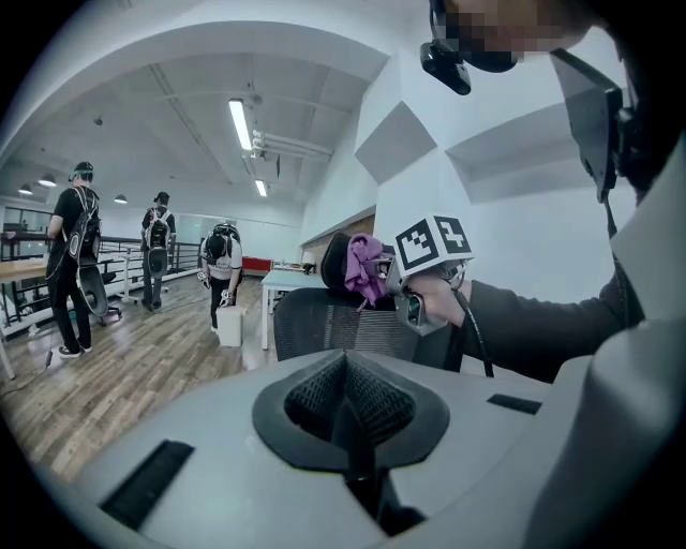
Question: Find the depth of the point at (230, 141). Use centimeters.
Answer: 233.8 cm.

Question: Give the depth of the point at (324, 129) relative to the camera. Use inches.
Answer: 81.7 in.

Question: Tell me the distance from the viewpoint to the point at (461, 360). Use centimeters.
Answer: 38.7 cm.

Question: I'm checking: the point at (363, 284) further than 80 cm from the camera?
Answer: No.

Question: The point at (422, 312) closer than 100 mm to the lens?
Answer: No.

